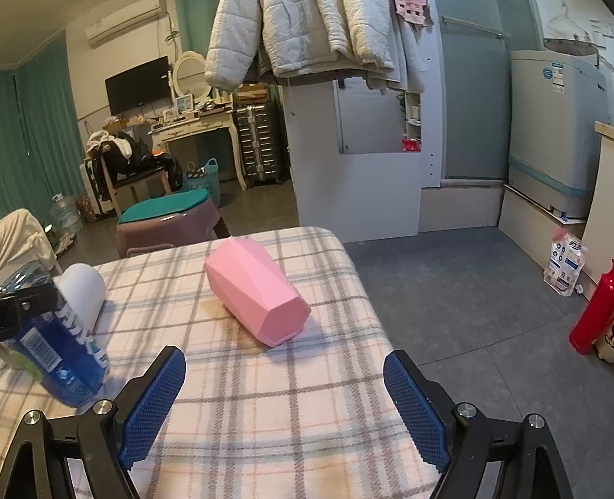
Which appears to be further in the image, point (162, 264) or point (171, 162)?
point (171, 162)

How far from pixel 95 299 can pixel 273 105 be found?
225.5 centimetres

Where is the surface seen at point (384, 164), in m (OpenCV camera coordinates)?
(0.355, -0.389, 1.200)

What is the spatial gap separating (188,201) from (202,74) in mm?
2095

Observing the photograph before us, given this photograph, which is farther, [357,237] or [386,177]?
[357,237]

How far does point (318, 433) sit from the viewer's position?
0.15 meters

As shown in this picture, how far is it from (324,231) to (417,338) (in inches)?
25.26

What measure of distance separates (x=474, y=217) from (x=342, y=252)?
1428 mm

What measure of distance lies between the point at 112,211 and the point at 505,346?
10.477ft

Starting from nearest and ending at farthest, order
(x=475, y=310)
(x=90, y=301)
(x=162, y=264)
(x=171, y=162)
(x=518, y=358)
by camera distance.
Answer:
(x=90, y=301) < (x=162, y=264) < (x=518, y=358) < (x=475, y=310) < (x=171, y=162)

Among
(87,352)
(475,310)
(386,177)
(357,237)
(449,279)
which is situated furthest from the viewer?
(357,237)

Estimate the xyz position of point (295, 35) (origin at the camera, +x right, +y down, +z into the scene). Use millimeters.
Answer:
(-23, -723, 735)

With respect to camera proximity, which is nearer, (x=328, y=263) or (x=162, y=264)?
(x=328, y=263)

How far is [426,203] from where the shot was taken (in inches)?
52.91

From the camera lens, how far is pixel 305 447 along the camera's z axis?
0.479 ft

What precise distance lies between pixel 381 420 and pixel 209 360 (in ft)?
0.49

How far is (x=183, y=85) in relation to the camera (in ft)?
6.94

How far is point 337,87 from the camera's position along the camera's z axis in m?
1.05

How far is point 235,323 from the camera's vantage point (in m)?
0.26

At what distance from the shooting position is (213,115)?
2019 mm

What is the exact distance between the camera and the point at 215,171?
1.94 metres

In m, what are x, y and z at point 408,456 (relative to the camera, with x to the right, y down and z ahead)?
(0.068, 0.127, 0.131)

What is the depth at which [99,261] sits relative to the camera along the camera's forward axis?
1.56 m
